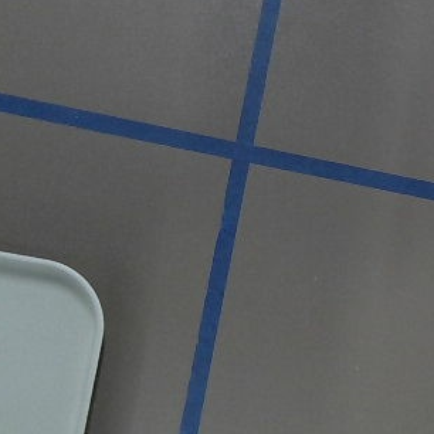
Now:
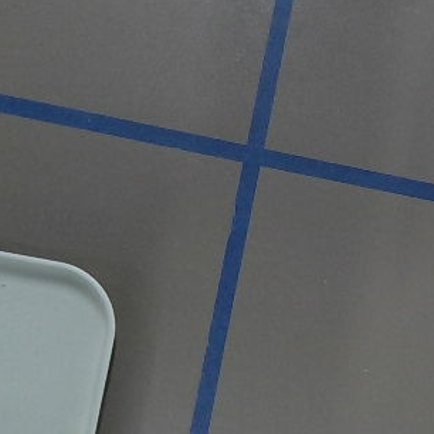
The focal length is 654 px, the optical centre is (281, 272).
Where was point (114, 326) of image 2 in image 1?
[102, 325]
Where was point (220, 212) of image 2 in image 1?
[210, 209]
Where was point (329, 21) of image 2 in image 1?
[319, 17]
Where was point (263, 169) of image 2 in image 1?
[252, 166]
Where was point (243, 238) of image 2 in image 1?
[232, 236]
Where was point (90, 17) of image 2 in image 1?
[77, 14]
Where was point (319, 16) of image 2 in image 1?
[309, 12]
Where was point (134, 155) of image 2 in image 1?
[122, 152]
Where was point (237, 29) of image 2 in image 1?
[226, 25]
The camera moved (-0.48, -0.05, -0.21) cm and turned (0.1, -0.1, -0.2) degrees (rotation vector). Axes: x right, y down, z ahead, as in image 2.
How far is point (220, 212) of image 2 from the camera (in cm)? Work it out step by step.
In image 1: (210, 209)
Lens distortion: small
With the camera's turn undone = (210, 209) rotated by (-0.1, 0.1, 0.2) degrees = (211, 210)
Shift in x = 211 − 220 = -9 px, too small to triangulate
Estimated depth ≈ 37.0 cm
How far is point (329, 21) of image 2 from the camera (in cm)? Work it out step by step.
In image 1: (319, 17)
Lens distortion: small
With the camera's turn undone = (319, 17) rotated by (-0.1, 0.1, 0.2) degrees = (321, 18)
Shift in x = 321 − 329 = -8 px, too small to triangulate
Estimated depth ≈ 38.0 cm
